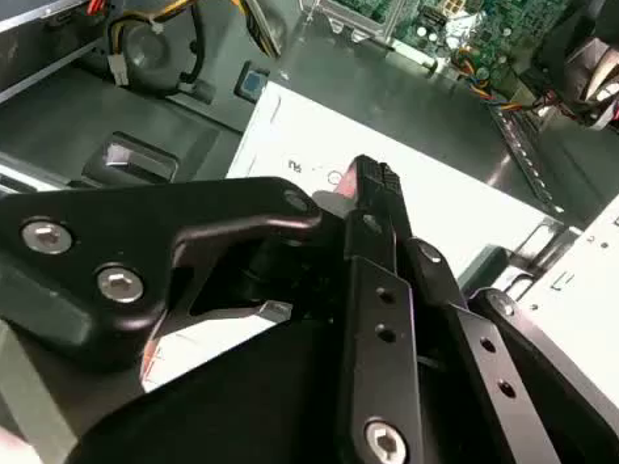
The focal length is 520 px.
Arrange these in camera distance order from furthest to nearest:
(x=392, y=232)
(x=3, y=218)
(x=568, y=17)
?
(x=568, y=17)
(x=392, y=232)
(x=3, y=218)

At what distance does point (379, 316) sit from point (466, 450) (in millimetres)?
24

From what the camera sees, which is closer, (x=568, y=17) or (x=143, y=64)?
(x=568, y=17)

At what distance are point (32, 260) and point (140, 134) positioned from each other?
0.859 feet

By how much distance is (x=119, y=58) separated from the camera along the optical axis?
33.4 cm

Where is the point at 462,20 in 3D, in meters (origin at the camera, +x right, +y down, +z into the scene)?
(0.091, -0.126, 0.302)

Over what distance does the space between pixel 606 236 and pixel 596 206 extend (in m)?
0.023

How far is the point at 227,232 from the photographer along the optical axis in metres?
0.098

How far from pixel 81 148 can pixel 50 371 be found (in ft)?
0.764

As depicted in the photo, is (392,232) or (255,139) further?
(255,139)

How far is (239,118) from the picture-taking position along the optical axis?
36.1cm

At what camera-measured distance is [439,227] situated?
0.223 meters

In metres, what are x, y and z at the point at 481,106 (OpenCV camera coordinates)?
(0.105, -0.076, 0.310)

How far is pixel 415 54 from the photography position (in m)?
0.316

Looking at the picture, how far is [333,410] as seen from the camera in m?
0.068

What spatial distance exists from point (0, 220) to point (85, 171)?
16.1 centimetres

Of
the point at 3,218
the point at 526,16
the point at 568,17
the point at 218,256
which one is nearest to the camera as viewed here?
the point at 3,218

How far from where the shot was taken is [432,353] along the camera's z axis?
3.94 inches

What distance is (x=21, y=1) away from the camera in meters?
0.241

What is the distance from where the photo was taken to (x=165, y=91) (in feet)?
1.162

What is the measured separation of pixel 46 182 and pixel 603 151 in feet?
0.813

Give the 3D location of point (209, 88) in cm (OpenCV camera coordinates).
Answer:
(-6.8, -9.7, 35.1)
